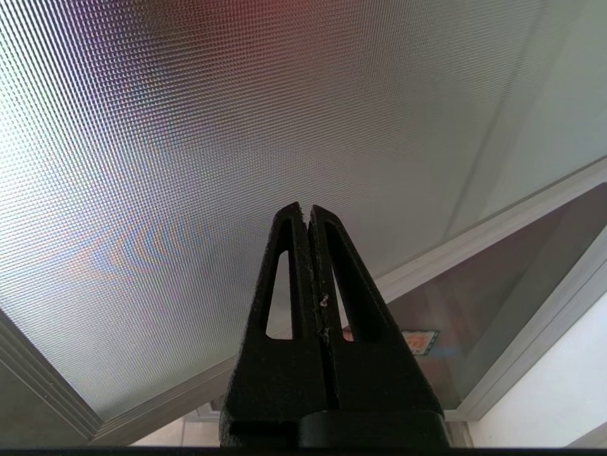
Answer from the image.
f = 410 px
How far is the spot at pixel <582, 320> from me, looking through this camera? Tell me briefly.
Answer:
Somewhere near 66.6 centimeters.
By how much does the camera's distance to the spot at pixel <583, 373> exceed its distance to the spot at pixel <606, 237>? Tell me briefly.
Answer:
14.0 centimeters.
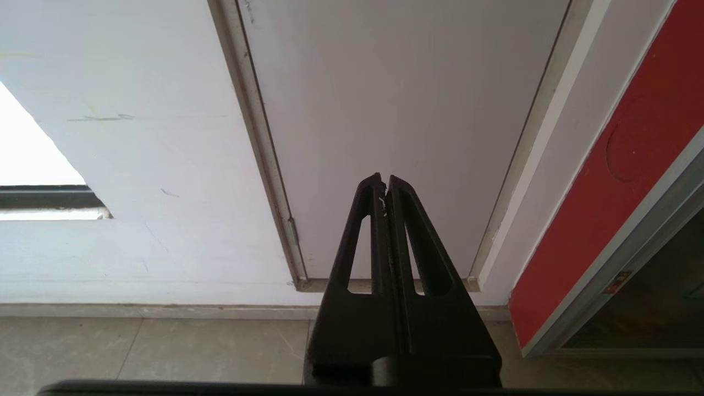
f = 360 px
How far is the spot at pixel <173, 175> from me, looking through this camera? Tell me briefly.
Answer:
Somewhere near 80.7 centimeters.
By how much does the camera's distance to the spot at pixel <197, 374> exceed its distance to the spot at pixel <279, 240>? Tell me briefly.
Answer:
14.8 centimeters.
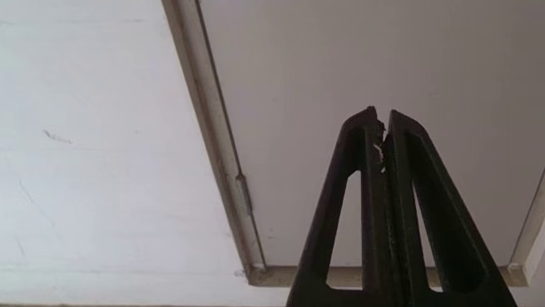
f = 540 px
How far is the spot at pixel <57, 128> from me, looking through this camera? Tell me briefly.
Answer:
Somewhere near 87.3 centimeters.
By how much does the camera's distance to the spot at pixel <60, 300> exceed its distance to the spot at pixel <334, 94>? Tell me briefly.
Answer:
48.7 centimeters.
